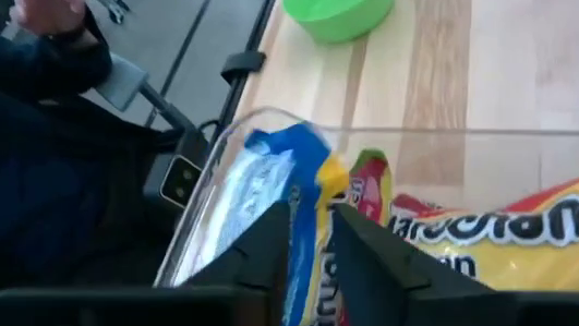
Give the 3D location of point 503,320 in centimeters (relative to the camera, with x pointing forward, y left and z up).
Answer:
(3.8, -2.3, -1.7)

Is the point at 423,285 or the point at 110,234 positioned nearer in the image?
the point at 423,285

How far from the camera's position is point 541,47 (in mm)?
264

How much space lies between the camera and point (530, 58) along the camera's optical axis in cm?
26.4

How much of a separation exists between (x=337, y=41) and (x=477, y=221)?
11.18 inches

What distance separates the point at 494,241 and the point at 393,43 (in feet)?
0.860

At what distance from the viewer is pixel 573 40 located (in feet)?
0.837

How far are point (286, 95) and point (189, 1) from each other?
2.891 meters

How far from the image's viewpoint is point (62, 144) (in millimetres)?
673

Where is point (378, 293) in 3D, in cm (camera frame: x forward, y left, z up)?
(7.0, -1.7, -2.5)

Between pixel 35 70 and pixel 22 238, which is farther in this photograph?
pixel 35 70

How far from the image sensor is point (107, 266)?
2.163ft

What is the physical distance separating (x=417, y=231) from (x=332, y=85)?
0.232 m

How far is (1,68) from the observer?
636mm

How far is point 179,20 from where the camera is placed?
2.760 m

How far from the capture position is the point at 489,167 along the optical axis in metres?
0.242

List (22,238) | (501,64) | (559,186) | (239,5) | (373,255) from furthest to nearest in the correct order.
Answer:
(239,5) > (22,238) > (501,64) > (559,186) > (373,255)

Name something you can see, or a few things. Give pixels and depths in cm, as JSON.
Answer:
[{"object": "dark sleeve", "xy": [50, 65], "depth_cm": 66.0}]
